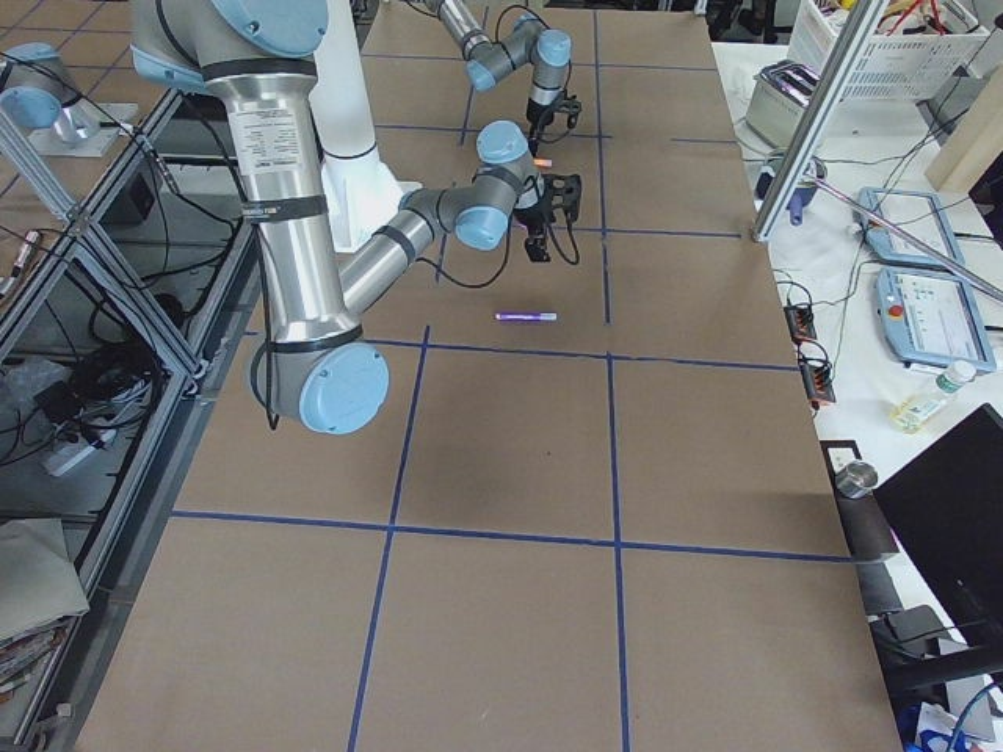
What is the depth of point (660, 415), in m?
1.154
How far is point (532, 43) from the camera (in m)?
1.377
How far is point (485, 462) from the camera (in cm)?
109.4
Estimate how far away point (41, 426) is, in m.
1.963
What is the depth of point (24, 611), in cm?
150.4
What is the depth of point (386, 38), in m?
2.043
